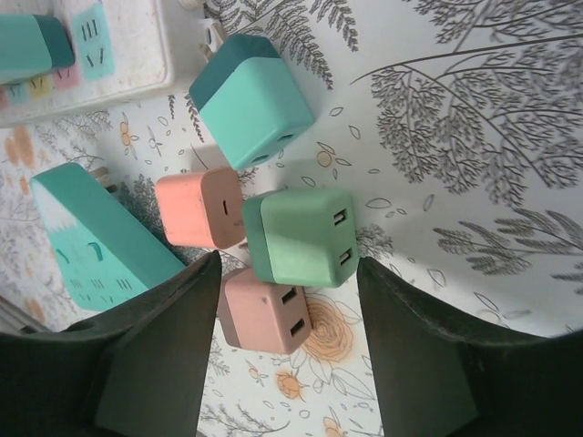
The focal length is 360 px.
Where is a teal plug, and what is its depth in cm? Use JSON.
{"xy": [248, 99], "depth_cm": 14.5}
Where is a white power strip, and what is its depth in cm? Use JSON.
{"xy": [137, 47], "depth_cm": 17.1}
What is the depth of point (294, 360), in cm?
21.4
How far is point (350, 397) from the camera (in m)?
0.195
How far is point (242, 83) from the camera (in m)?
0.144
